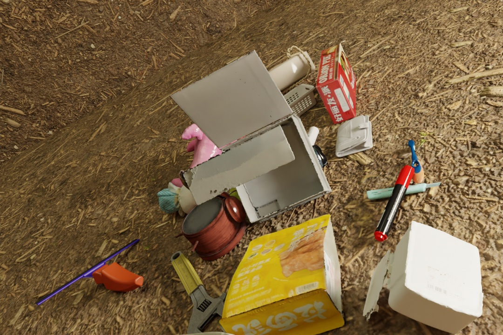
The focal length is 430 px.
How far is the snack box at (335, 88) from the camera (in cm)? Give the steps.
Opposite edges: (322, 50), (353, 117)
Real size ≈ 19.1 cm
Size in pixels = √((353 − 322)² + (117 − 50)²) = 74 px
Depth = focal length × real size / size in pixels = 430 × 19.1 / 74 = 111.0 cm
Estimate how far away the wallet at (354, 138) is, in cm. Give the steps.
Opposite edges: (354, 117), (354, 153)
Real size ≈ 7.9 cm
Size in pixels = 153 − 117 = 36 px
Depth = focal length × real size / size in pixels = 430 × 7.9 / 36 = 94.4 cm
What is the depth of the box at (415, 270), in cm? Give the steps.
Opposite edges: (366, 296), (483, 296)
Real size ≈ 14.8 cm
Size in pixels = 483 − 366 = 117 px
Depth = focal length × real size / size in pixels = 430 × 14.8 / 117 = 54.4 cm
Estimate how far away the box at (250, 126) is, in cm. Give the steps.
Opposite edges: (254, 50), (253, 222)
Real size ≈ 31.3 cm
Size in pixels = √((254 − 253)² + (222 − 50)²) = 172 px
Depth = focal length × real size / size in pixels = 430 × 31.3 / 172 = 78.2 cm
